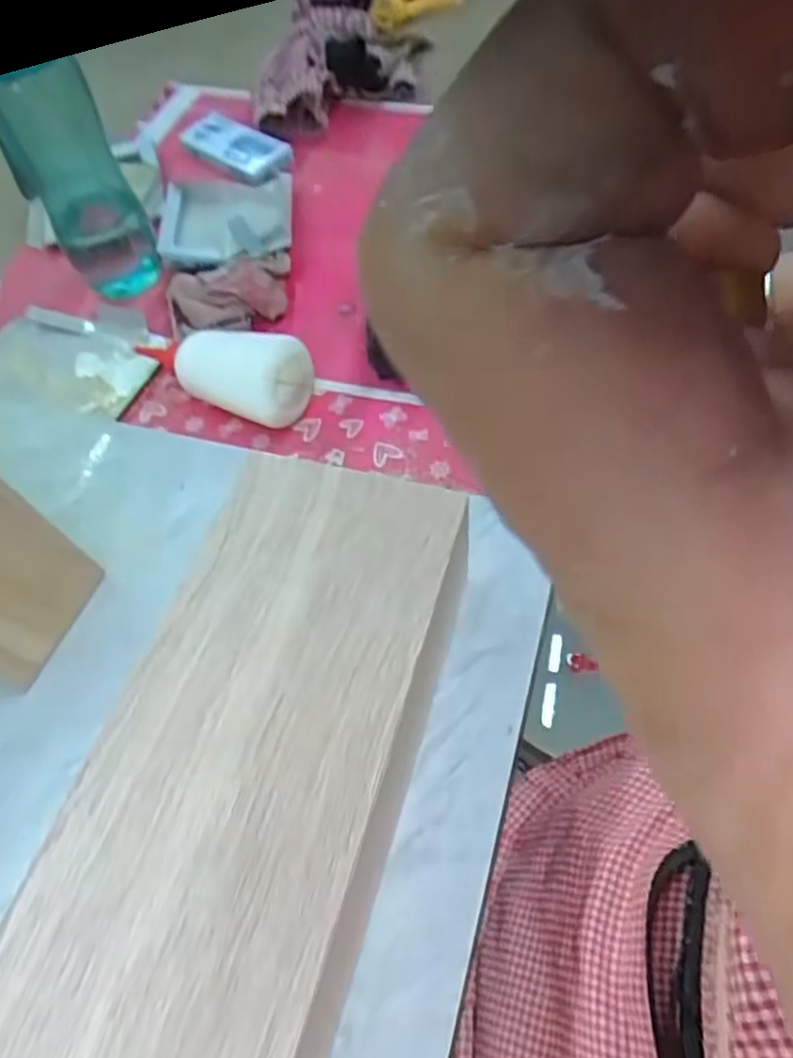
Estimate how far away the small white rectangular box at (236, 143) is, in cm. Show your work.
Endpoints: (189, 126), (288, 170)
Physical span ≈ 11.5 cm
Apparent span = √((288 − 189)² + (170 − 126)²) = 108 px
Focal length ≈ 720 px
Distance = focal length × physical span / apparent span = 720 × 11.5 / 108 = 76.7 cm
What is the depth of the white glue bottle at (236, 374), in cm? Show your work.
Endpoints: (137, 345), (310, 402)
Physical span ≈ 13.9 cm
Apparent span = √((310 − 137)² + (402 − 345)²) = 182 px
Distance = focal length × physical span / apparent span = 720 × 13.9 / 182 = 55.0 cm
